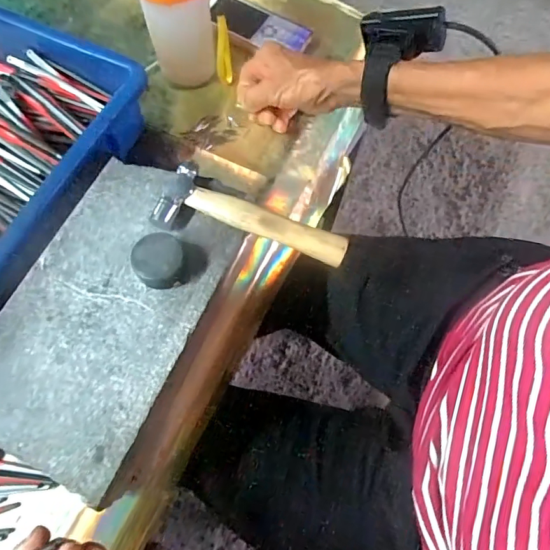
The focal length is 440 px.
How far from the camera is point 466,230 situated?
3.392 feet

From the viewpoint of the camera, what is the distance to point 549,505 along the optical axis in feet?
0.677

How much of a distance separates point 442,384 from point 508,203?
2.929ft

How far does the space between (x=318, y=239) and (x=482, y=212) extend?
856 mm

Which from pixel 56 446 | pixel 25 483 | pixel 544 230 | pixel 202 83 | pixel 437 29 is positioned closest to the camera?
pixel 56 446

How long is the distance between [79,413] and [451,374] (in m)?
0.262

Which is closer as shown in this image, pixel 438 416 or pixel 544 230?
pixel 438 416

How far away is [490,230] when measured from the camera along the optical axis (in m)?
1.027

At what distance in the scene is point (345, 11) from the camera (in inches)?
20.19

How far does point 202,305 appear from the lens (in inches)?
12.90

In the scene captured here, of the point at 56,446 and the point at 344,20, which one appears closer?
the point at 56,446

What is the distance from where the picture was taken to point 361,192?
3.476 ft

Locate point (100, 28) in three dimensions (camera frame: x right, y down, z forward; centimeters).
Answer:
(-19.6, -27.5, 49.0)

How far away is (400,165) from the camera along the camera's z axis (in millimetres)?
1083

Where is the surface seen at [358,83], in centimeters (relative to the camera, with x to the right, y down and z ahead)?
(7.1, -16.3, 37.1)

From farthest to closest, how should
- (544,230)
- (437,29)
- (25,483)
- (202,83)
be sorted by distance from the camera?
(544,230) > (202,83) > (437,29) > (25,483)

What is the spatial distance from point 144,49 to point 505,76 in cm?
37.0

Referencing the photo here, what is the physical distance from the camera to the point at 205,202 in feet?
1.128

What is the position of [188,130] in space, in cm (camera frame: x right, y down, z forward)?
(-9.1, -15.1, 45.7)

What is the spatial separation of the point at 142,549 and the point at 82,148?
12.36 inches

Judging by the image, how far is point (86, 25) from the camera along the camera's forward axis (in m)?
0.488

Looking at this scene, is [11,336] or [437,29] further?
[437,29]

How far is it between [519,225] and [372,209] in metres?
0.350
